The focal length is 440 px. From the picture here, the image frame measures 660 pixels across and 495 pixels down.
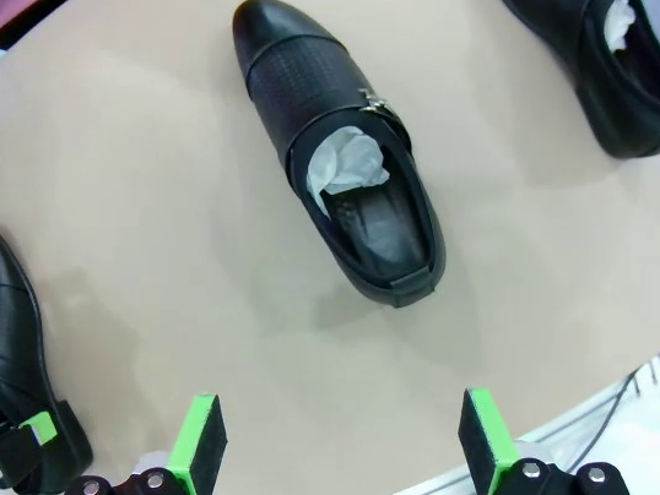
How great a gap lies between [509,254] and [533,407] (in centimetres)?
13.4

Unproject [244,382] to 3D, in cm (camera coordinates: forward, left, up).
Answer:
(35.8, 7.2, -11.3)

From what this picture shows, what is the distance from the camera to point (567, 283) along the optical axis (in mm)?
335

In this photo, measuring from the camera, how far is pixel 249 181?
35.8cm

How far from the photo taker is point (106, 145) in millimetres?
370

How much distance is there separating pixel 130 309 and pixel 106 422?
120 millimetres

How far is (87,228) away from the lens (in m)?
0.371

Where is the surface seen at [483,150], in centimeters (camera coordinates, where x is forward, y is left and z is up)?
(34.2, -12.4, 8.0)

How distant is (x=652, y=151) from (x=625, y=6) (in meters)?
0.118

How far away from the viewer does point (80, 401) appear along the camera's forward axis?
14.68 inches

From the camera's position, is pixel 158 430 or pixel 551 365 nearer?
pixel 551 365

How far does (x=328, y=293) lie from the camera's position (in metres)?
0.352

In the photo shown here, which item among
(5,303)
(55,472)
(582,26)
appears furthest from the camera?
(5,303)

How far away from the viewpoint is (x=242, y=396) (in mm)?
358

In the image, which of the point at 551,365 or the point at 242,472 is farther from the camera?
the point at 242,472

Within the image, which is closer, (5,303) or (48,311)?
(5,303)

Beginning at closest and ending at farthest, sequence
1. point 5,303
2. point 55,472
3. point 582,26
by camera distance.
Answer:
point 582,26, point 55,472, point 5,303

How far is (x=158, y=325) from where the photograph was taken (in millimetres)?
365

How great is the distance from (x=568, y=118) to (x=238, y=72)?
11.26 inches

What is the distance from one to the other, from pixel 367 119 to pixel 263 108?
0.307ft

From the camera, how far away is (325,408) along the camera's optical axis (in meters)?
0.352

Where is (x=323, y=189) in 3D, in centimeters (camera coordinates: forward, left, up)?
(30.1, 0.5, 4.0)

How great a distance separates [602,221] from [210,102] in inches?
13.86
